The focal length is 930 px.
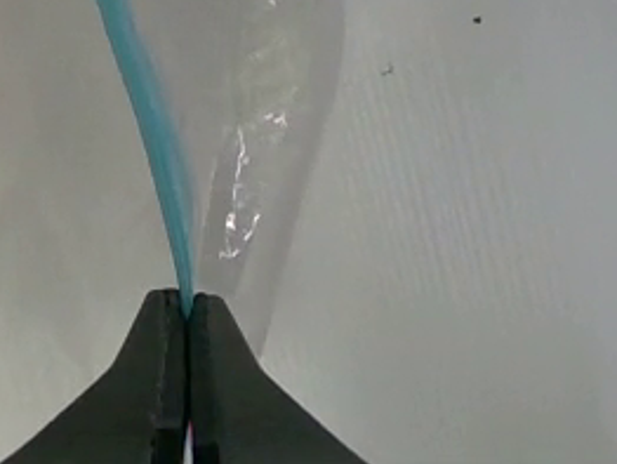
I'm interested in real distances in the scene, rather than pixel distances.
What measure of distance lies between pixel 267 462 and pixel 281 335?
26.2 cm

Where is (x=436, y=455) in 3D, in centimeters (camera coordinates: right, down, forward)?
(4.8, 8.5, 36.3)

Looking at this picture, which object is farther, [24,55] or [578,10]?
[578,10]

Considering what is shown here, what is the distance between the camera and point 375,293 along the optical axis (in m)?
0.348

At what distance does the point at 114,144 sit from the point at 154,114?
0.71 inches

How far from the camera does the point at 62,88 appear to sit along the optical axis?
0.316 m

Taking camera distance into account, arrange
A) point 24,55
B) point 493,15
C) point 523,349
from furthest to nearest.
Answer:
point 523,349
point 493,15
point 24,55

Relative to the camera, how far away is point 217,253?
1.098 ft

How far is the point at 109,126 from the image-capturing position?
32.1cm

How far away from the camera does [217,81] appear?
0.325 m

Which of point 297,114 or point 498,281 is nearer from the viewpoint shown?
point 297,114

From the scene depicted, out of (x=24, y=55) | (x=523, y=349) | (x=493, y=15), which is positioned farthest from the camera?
(x=523, y=349)

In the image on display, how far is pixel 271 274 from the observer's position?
13.37 inches

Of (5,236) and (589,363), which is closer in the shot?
(5,236)

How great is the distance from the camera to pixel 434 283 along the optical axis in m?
0.351

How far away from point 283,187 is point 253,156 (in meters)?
0.016

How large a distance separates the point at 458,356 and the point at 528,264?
0.043 m

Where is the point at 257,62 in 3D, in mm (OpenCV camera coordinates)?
(-18, -60, 326)

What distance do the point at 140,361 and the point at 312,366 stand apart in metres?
0.240

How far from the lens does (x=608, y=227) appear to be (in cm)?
35.9

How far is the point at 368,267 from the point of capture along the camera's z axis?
0.345 m

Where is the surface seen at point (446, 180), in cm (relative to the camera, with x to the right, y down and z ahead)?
(4.9, -1.9, 34.5)

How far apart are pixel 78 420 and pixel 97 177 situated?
0.785ft
